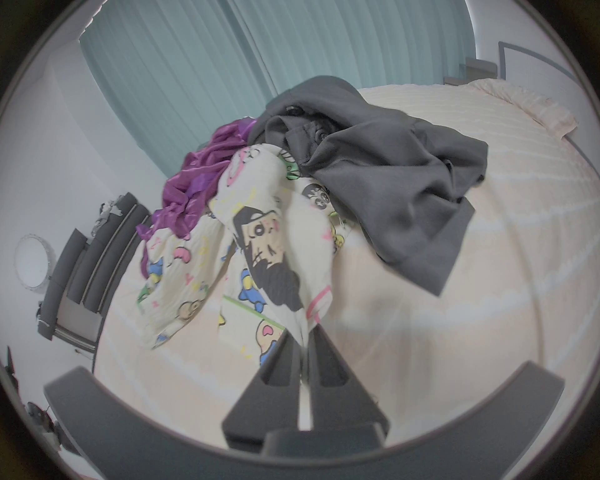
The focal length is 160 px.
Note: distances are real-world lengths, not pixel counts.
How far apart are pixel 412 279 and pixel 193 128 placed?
1.83 meters

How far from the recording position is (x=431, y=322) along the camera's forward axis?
85mm

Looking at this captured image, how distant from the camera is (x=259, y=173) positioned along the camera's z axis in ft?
0.35

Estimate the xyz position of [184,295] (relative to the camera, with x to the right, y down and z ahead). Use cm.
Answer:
(-12.1, 5.8, 14.3)

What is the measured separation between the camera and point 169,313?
0.14 meters

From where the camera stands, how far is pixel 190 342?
13.3 centimetres

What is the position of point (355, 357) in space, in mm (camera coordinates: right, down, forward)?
(37, 78, 89)

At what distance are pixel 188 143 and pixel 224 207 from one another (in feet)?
5.97

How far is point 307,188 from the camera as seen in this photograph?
5.46 inches

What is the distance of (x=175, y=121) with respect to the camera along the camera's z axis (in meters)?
1.05

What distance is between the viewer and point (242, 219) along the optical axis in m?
0.10

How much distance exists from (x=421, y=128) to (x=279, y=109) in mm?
137

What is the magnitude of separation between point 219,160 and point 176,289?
156 mm

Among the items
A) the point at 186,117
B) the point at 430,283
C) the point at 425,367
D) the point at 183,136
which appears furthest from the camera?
the point at 183,136

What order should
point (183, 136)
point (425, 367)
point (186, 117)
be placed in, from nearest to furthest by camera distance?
point (425, 367), point (186, 117), point (183, 136)

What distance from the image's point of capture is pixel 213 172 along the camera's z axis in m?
0.17

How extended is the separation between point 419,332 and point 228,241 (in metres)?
0.19

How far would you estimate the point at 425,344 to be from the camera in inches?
3.09

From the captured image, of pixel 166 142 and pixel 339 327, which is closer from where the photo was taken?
pixel 339 327

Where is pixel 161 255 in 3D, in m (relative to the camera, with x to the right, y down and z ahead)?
(-0.159, 0.018, 0.150)

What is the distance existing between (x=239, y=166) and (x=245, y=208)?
5.3cm

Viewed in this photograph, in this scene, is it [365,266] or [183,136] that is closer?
[365,266]

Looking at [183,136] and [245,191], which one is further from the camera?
[183,136]
